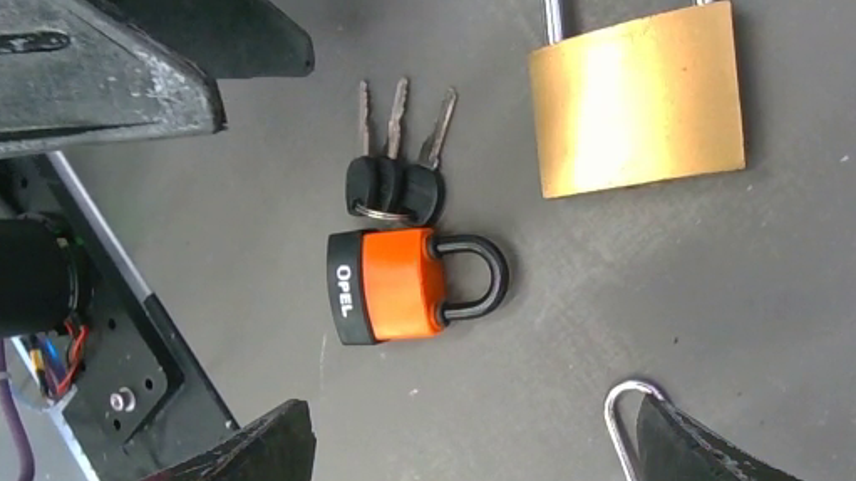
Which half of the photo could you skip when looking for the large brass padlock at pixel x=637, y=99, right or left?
Left.
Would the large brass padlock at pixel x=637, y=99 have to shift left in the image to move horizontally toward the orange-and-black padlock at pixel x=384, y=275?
Yes.
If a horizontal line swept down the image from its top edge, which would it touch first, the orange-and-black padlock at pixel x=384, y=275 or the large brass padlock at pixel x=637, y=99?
The large brass padlock.
